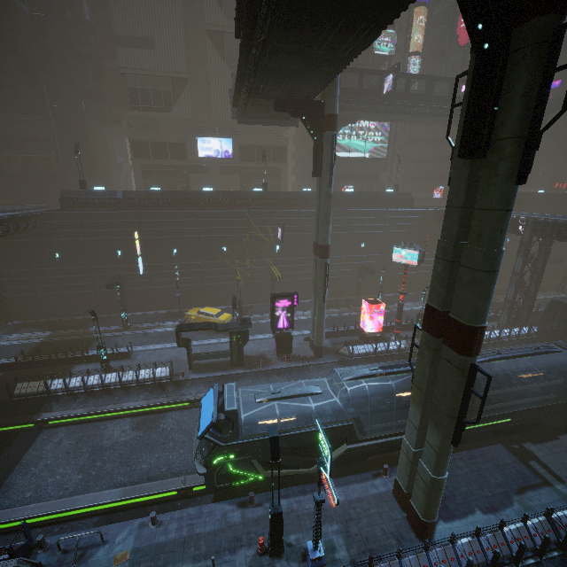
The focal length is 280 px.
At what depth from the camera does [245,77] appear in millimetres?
17047

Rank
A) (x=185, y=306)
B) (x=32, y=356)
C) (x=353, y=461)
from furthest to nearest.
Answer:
(x=185, y=306) > (x=32, y=356) > (x=353, y=461)

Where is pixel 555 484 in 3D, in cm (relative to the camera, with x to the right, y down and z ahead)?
(1397, 1032, 1459)

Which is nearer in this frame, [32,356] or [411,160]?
[32,356]

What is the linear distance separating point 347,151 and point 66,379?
44409 mm

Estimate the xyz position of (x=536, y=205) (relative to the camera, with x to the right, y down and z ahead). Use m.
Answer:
(37.83, -11.73, 42.41)

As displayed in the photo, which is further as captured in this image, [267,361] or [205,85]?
[205,85]

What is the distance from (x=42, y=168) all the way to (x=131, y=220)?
69.6ft

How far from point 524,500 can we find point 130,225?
37.7 metres

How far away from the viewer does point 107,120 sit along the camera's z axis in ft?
142

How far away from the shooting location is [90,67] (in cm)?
4034

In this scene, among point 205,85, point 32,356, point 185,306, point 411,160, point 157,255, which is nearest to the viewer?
point 32,356

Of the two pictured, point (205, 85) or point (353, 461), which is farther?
point (205, 85)

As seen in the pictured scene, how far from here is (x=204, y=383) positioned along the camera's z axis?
2262 centimetres

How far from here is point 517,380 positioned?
17547 mm

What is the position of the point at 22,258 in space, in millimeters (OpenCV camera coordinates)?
(-27998, -2709, 30422)

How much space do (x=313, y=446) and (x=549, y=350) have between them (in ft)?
50.7

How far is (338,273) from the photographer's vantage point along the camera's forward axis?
1518 inches

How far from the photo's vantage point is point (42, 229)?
2980 cm

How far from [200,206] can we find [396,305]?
2747 cm

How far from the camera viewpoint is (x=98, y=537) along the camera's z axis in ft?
40.1

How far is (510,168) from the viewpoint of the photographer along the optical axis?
24.8 feet

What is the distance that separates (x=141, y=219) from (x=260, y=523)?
30141 mm
